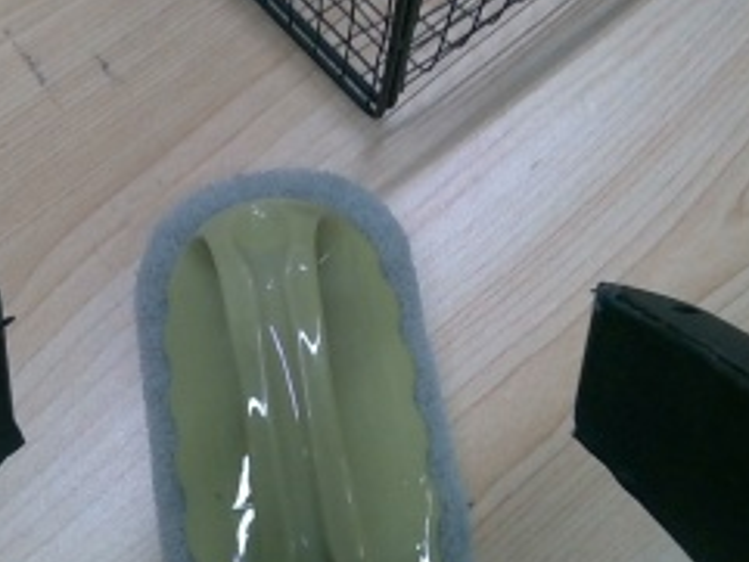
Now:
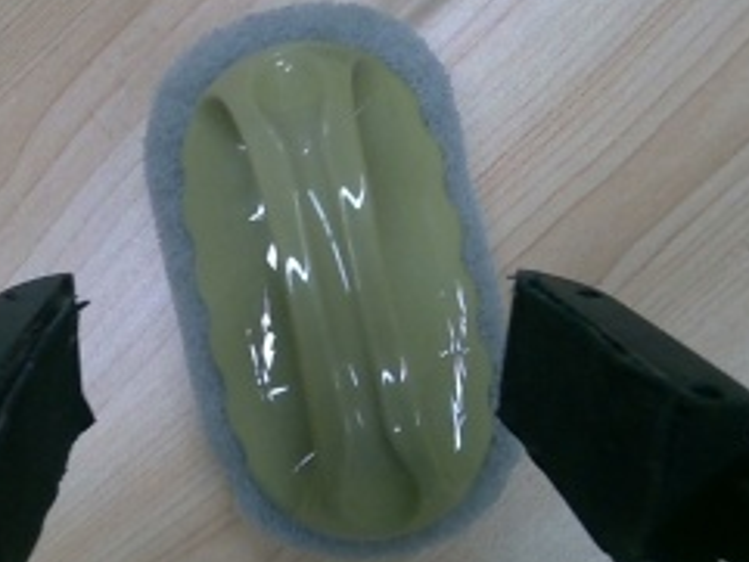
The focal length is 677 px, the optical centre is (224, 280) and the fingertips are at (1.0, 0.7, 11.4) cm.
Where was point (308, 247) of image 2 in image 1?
[267, 378]
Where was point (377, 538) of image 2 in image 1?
out of view
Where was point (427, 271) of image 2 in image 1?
[377, 407]
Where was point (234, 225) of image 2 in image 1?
[206, 354]
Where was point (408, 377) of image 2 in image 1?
[353, 504]
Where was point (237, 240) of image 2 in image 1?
[207, 368]
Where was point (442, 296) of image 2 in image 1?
[392, 431]
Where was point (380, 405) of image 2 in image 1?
[325, 527]
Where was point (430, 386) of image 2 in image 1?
[375, 518]
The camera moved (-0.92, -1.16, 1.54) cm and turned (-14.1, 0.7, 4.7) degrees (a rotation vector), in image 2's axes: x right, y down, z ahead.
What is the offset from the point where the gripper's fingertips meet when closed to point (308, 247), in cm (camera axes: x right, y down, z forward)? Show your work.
Match in image 1: (267, 378)
Lens distortion: small
Corrected for the turn = (267, 378) rotated by (14.1, -0.7, -4.7) degrees = (259, 207)
Disparity in x = 259 - 308 = -49 px
Pixels from centre = 259 - 224 = 35 px
Depth = (focal length · move right - pixels from centre · move ahead) / disparity = (677 · (-0.92) - 35 · 1.54) / (-49) = (-622.84 - 53.9) / (-49) = -676.74 / (-49) = 13.8 cm
Right of the camera = (x - centre x) · depth / focal length = (308 - 224) · 13.8 / 677 = 1.7 cm
Down from the camera = (y - centre y) · depth / focal length = (247 - 280) · 13.8 / 677 = -0.7 cm
From the fingertips = (right, down, depth) - fingertips = (1.7, -0.7, 13.8) - (1.0, 0.7, 11.4) = (0.7, -1.4, 2.4) cm
Would the fingertips close on that exact spot? no
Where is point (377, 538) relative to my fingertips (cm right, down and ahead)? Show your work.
Match in image 1: out of view, so can't triangulate
Depth ≈ 15.1 cm
Right of the camera = (x - centre x) · depth / focal length = (377 - 224) · 15.1 / 677 = 3.4 cm
Down from the camera = (y - centre y) · depth / focal length = (538 - 280) · 15.1 / 677 = 5.8 cm
From the fingertips = (right, down, depth) - fingertips = (3.4, 5.8, 15.1) - (1.0, 0.7, 11.4) = (2.4, 5.1, 3.7) cm
Would the fingertips close on that exact spot? no
